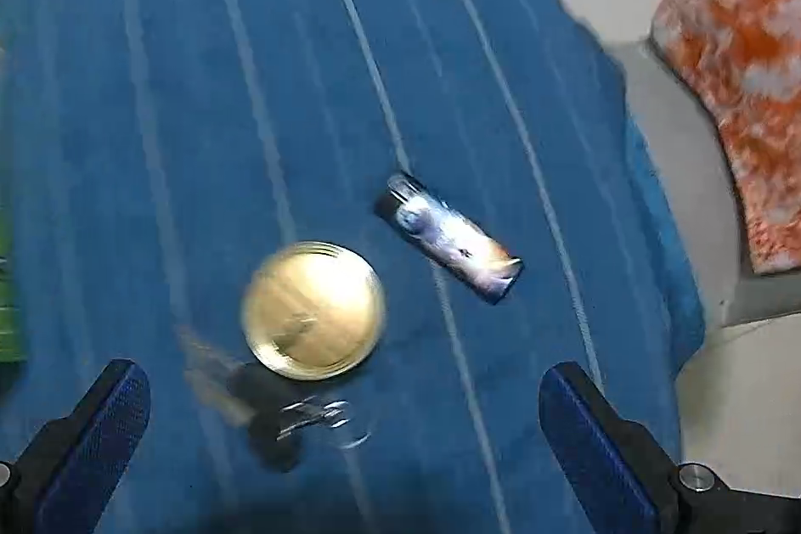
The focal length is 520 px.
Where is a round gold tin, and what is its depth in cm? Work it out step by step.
Pixel: (315, 298)
Opposite edges: (242, 311), (383, 311)
Size in pixels = 383 − 242 = 141 px
Actual size ≈ 6.6 cm
Distance from the camera = focal length × actual size / size in pixels = 520 × 6.6 / 141 = 24.3 cm
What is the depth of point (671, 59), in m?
0.56
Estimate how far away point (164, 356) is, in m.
0.26
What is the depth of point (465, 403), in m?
0.25
